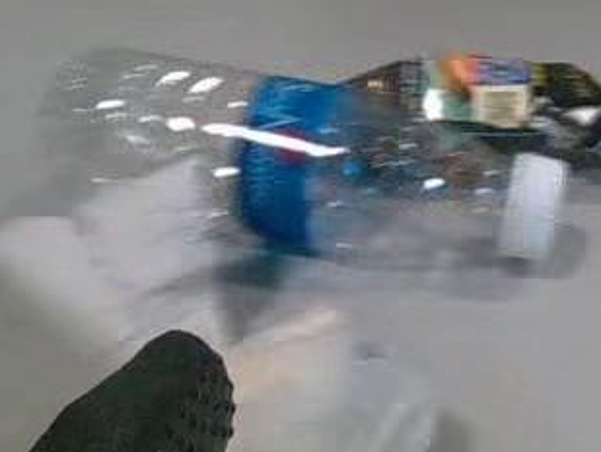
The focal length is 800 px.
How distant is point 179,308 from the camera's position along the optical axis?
7.62 inches

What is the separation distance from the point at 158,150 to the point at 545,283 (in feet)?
0.380

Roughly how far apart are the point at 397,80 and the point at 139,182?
0.107m

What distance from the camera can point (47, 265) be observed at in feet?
0.636

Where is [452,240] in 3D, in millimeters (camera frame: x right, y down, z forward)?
(46, 5, 238)

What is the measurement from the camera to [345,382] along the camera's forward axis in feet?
0.510

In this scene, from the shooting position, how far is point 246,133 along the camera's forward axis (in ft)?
0.737

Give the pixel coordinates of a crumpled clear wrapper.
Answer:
[331,429]

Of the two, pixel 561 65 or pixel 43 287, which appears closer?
pixel 43 287

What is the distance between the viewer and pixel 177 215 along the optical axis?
7.99 inches

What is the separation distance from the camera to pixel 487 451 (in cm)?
17.3

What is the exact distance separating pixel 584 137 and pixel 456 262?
2.48 inches

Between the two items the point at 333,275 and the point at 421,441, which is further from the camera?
the point at 333,275

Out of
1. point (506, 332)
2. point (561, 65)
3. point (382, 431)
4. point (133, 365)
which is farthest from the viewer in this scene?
point (561, 65)

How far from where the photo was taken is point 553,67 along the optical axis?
274 mm

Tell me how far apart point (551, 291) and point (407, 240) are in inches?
1.88

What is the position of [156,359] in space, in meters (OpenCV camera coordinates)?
(-0.016, 0.015, 0.092)

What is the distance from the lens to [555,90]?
26.4 cm
